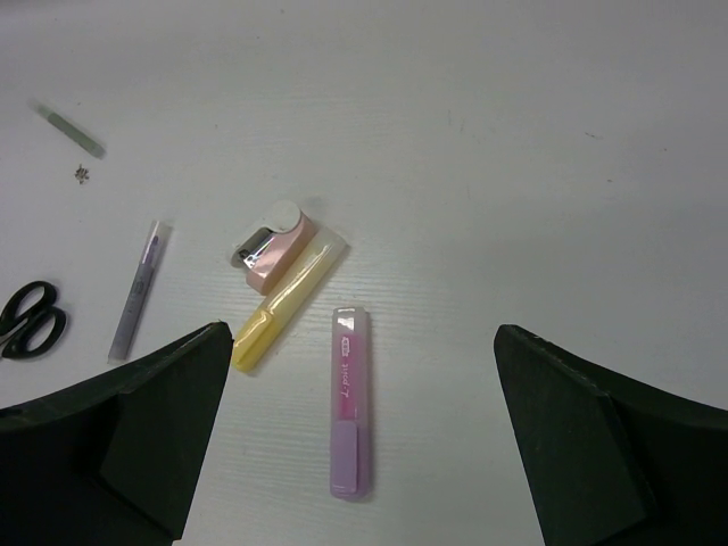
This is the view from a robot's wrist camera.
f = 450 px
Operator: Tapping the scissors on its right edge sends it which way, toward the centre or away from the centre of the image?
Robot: Away from the centre
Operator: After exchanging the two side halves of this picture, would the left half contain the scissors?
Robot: No
